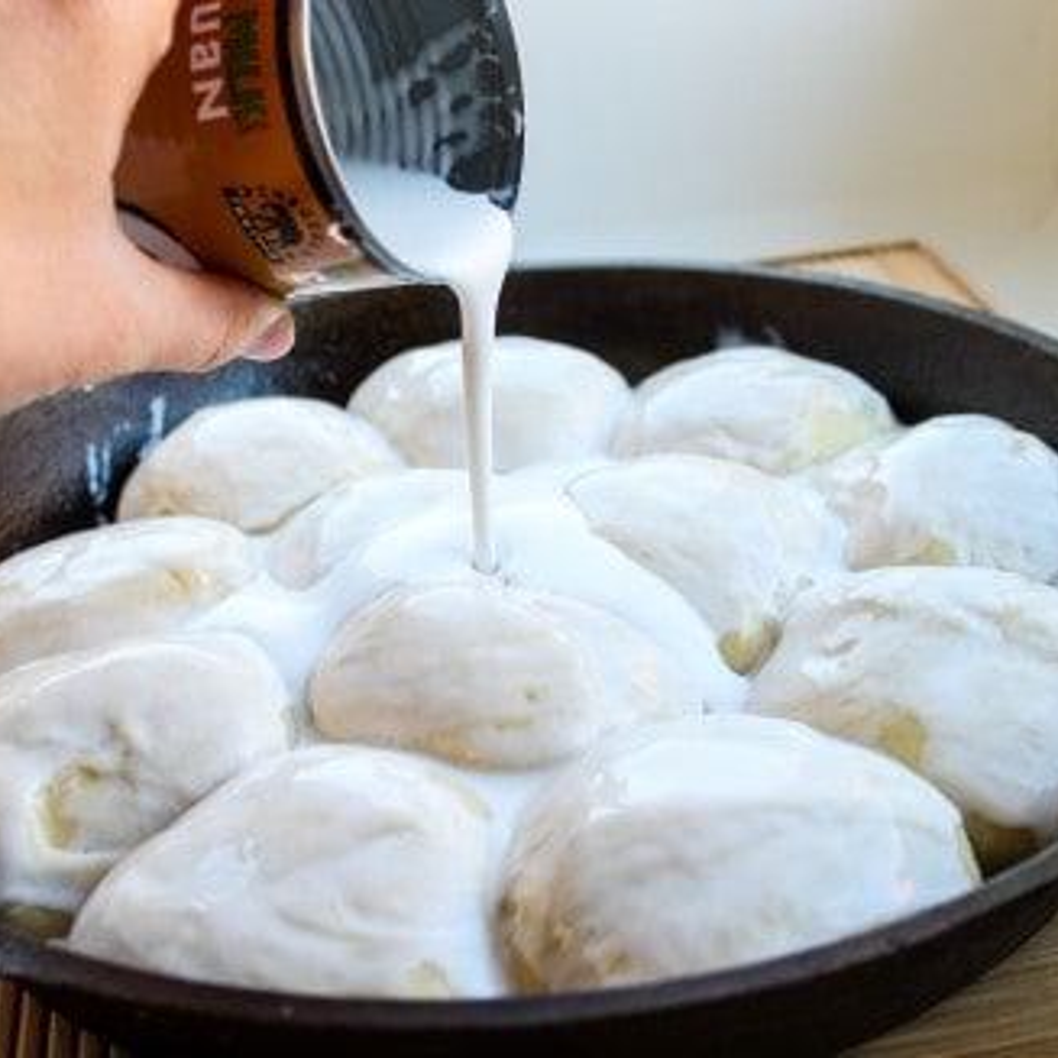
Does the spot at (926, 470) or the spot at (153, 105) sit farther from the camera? The spot at (926, 470) is deeper.
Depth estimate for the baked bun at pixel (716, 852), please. Maybe 44.0 cm.
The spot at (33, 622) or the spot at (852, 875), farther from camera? The spot at (33, 622) is further away.
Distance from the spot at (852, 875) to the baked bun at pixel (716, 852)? Approximately 2.3 cm.
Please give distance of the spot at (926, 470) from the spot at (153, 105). About 19.9 cm.
